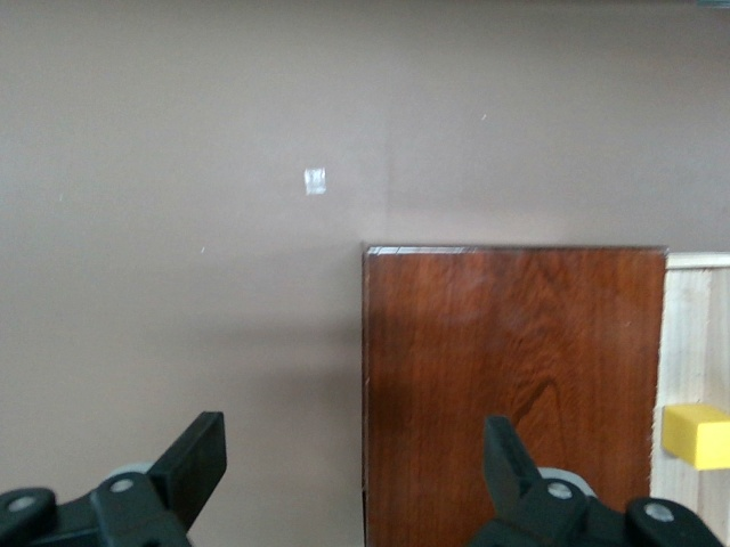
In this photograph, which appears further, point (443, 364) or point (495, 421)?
point (443, 364)

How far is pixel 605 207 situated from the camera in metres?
0.581

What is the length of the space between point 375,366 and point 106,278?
15.61 inches

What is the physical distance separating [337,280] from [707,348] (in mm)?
435

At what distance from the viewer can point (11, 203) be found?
21.48 inches

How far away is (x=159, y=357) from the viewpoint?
0.573 m

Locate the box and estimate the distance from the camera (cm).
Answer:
(513, 389), 38.0 cm

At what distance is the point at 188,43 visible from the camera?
0.537 m

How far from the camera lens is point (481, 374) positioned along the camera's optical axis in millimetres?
377

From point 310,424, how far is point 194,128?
41.0 centimetres

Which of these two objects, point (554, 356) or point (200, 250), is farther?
point (200, 250)

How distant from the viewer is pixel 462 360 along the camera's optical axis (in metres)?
0.375

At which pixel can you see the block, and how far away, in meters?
(696, 437), 0.453 meters

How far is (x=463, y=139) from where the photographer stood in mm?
564

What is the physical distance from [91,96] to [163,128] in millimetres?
93

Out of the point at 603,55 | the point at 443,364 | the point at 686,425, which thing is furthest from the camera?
the point at 603,55

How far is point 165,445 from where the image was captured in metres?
0.585

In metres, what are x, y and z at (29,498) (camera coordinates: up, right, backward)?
(-0.052, -0.081, -0.104)

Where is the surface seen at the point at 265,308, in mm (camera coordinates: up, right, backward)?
(-39, -134, -573)
